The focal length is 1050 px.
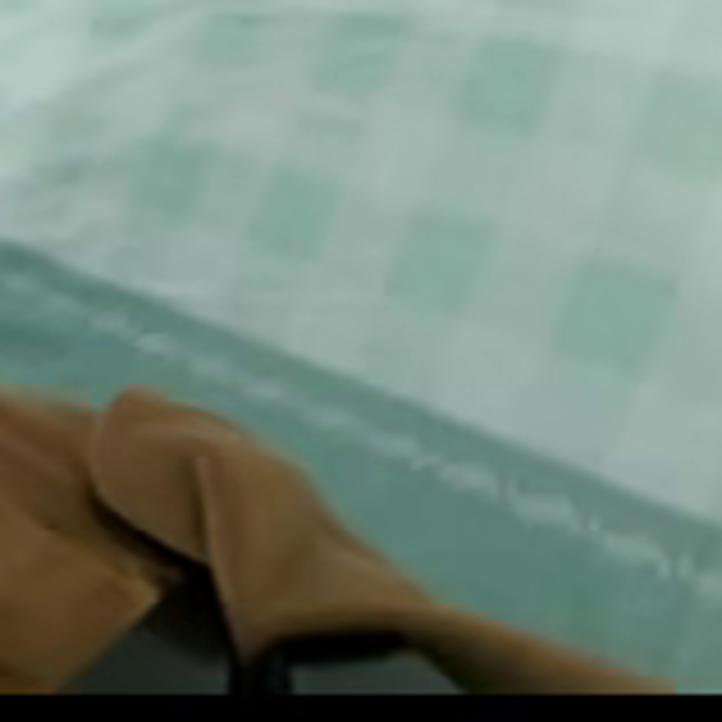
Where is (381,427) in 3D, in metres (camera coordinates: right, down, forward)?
(0.008, 0.028, 0.445)

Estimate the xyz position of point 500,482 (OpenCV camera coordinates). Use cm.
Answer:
(5.5, 4.8, 42.5)

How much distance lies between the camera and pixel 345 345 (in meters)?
0.463

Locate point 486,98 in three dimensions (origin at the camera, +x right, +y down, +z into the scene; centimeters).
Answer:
(5.4, -11.3, 46.2)

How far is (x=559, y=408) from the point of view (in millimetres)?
430

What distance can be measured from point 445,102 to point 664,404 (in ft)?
0.527

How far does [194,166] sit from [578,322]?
7.82 inches

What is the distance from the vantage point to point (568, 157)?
0.447m

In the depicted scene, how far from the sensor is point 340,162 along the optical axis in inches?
18.93

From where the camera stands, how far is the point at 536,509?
419 mm

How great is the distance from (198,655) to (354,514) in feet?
0.980

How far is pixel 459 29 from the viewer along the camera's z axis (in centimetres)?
47.1

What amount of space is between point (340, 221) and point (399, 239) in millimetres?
30

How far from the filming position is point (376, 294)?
0.464 metres

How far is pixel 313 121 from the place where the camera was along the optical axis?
1.607 ft

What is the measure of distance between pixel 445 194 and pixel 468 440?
10.9 cm

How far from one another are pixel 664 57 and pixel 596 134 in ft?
0.130

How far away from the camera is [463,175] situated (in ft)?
1.509
